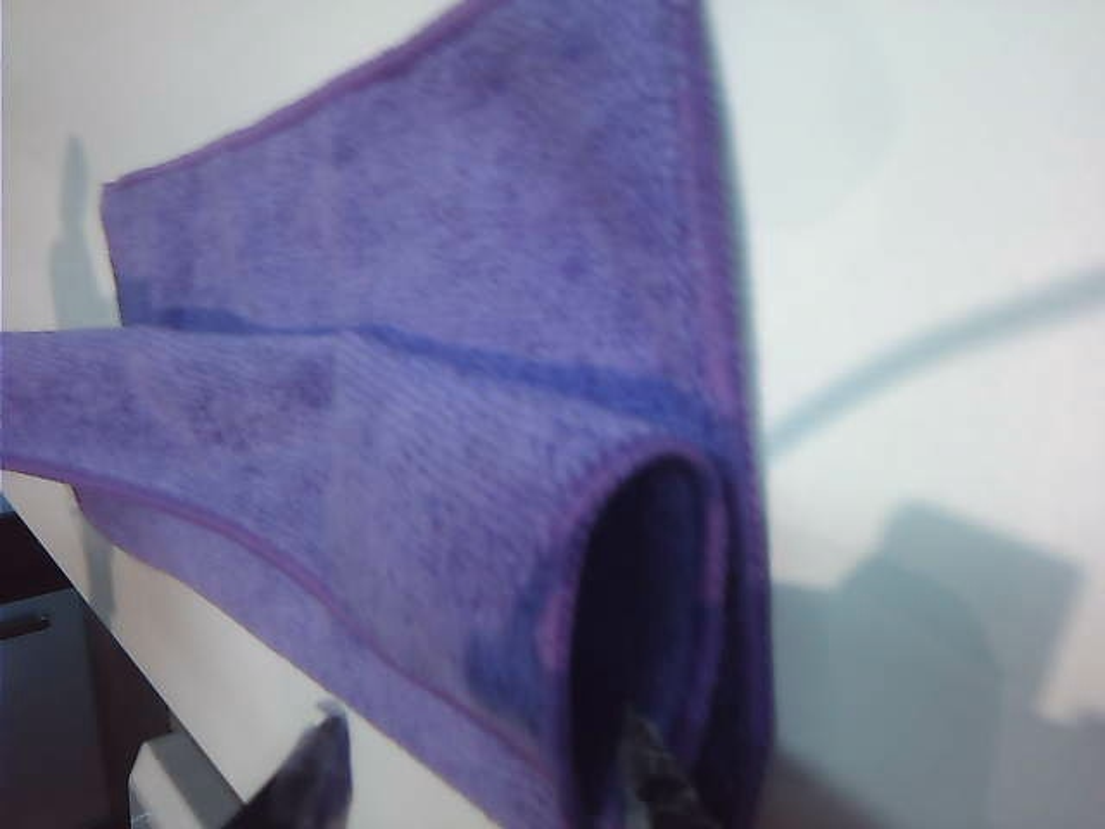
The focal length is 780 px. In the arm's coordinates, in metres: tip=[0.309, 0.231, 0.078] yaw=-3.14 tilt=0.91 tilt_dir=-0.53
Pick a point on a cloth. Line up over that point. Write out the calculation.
Cloth: pixel (411, 405)
Where the gripper would land: (670, 642)
Offset right in the image ≈ -0.059 m
Offset up in the image ≈ 0.030 m
Image right, in the arm's axes = (cos(yaw), sin(yaw)) = (cos(-3.14), sin(-3.14)) = (-1.000, -0.002)
Image up, in the arm's axes = (-sin(yaw), cos(yaw)) = (0.002, -1.000)
Move = offset right · image right + offset up · image up = -0.059 · (-1.000, -0.002) + 0.030 · (0.002, -1.000) = (0.059, -0.030) m
Target = tip + move = (0.309, 0.231) + (0.059, -0.030) = (0.368, 0.201) m
Length of the move = √(0.059² + (-0.030)²) = 0.066 m
Lined up before moving (within 0.02 m)? 0.066 ≥ 0.02, so no
